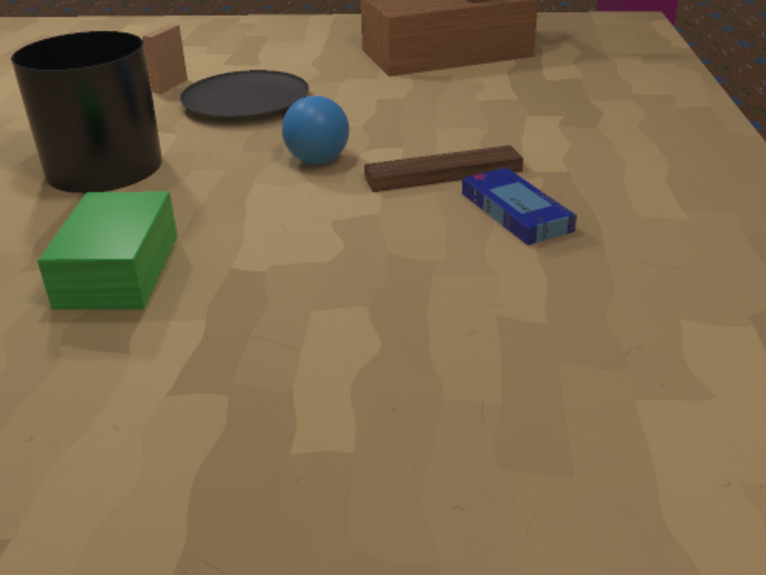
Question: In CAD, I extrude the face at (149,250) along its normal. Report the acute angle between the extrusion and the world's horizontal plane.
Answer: 1°

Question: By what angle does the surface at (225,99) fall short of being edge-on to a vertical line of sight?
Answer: 90°

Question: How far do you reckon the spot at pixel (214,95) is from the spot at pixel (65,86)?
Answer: 9 in

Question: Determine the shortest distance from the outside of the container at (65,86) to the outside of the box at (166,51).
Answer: 5 in

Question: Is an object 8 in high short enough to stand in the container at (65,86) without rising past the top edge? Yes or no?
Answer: no

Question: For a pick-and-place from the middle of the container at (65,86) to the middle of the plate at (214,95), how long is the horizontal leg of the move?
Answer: 7 in

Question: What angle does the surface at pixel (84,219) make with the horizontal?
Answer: 0°

